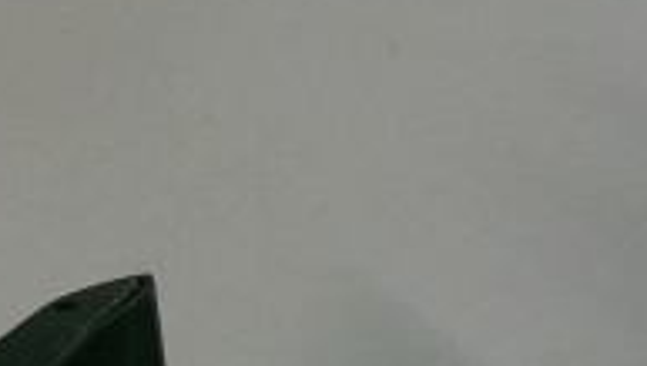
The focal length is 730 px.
> Which object has the greater depth, the surface at (474,129) or the surface at (293,62)? Answer in a sentence.
The farther one is the surface at (293,62).
> Compared with the surface at (122,320), is the surface at (21,159) closer to the camera? Write 1 for yes and 0 for no.
0
> Does the surface at (346,109) fall at a range of less than 13 cm from the camera? Write 1 for yes and 0 for no.
0
